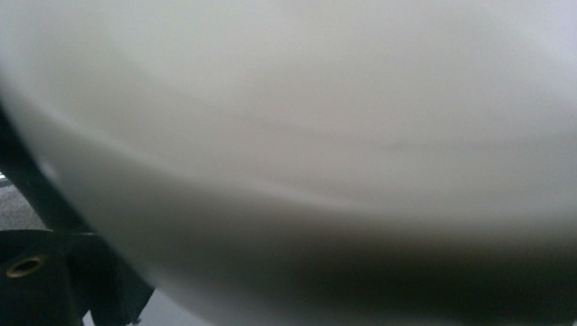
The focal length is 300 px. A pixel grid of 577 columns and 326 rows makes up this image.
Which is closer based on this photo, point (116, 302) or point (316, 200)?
point (116, 302)

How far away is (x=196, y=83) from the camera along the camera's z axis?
0.251 meters

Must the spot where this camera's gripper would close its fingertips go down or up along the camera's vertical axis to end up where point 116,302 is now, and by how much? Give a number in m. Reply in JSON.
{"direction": "down", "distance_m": 0.022}

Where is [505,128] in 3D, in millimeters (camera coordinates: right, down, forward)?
(162, -26, 218)

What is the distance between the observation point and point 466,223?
17.5 centimetres

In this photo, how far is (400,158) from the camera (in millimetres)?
209

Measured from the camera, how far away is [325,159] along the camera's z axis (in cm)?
21.2

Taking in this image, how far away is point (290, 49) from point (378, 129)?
101 millimetres

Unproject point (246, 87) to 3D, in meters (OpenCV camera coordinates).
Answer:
(-0.034, -0.062, 0.242)

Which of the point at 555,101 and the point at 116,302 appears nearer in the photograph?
the point at 116,302

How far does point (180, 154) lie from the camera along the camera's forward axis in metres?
0.214

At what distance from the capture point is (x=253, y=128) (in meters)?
0.228

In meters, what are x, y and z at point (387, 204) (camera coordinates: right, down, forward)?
(0.062, 0.026, 0.185)

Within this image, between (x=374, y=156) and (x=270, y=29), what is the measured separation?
14.3 centimetres

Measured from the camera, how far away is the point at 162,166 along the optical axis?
205 millimetres

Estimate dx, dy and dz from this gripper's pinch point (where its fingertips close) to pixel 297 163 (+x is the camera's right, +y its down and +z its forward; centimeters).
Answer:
(-0.2, -0.6, 9.7)

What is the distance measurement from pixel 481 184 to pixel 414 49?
0.120m

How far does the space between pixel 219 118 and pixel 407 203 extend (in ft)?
0.495

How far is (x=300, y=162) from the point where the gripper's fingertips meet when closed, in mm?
98

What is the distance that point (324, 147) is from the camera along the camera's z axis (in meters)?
0.218

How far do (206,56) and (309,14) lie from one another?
0.320ft

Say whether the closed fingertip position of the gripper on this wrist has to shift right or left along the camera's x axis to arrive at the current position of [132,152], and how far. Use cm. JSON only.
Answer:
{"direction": "left", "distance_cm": 12.2}

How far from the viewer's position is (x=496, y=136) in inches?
8.48

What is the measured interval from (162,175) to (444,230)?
0.182m

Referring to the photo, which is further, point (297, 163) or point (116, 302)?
point (297, 163)
